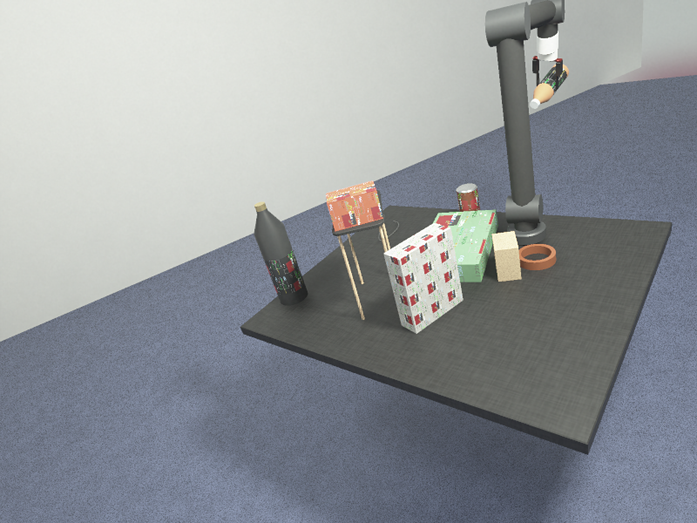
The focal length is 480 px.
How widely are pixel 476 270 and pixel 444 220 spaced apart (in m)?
0.30

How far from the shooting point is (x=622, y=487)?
1.39 metres

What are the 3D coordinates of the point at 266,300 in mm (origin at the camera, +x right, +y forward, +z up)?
(-492, 2854, -232)

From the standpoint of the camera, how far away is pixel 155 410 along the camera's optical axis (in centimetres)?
223.1

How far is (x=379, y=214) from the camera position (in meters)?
1.11

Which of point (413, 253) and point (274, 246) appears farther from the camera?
point (274, 246)

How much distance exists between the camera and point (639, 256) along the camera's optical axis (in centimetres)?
118.7

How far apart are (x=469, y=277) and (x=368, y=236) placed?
491 millimetres

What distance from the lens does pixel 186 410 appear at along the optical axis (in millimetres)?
2169

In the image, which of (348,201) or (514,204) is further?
(514,204)

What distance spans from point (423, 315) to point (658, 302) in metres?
1.41

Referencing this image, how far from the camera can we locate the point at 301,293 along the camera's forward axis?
4.619 ft

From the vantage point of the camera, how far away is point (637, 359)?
177.4 cm

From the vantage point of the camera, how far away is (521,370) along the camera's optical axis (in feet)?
3.17

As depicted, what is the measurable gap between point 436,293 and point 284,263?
44.5cm

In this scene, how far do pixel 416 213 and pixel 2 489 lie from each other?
2090mm

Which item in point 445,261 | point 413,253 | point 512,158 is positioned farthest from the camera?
point 512,158

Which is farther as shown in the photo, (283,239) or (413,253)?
(283,239)

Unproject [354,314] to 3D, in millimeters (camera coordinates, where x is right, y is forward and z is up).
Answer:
(15, 1287, -142)

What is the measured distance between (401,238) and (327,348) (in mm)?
555

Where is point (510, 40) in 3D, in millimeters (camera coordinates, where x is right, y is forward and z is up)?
(381, 1119, 518)

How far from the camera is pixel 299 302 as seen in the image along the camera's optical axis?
4.623 ft

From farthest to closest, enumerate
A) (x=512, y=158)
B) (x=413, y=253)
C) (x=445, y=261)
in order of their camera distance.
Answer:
(x=512, y=158) → (x=445, y=261) → (x=413, y=253)
